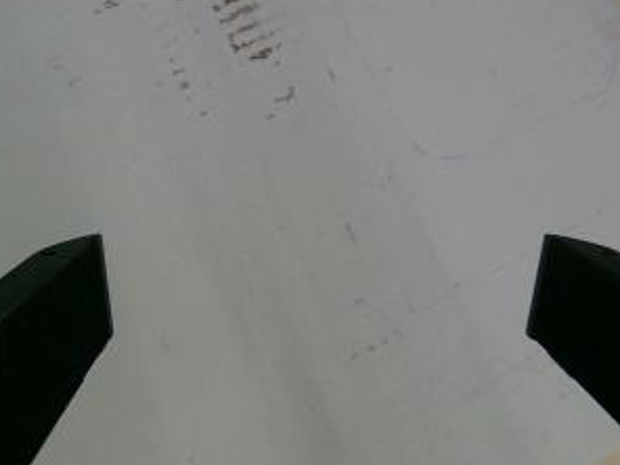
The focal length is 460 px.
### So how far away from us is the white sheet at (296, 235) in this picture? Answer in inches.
10.7

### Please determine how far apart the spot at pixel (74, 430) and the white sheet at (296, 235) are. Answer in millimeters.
159

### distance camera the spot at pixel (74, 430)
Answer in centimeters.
23.1

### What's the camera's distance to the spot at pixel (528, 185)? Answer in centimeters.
30.3

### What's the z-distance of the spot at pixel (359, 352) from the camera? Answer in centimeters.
26.4

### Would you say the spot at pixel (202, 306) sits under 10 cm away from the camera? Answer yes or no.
no

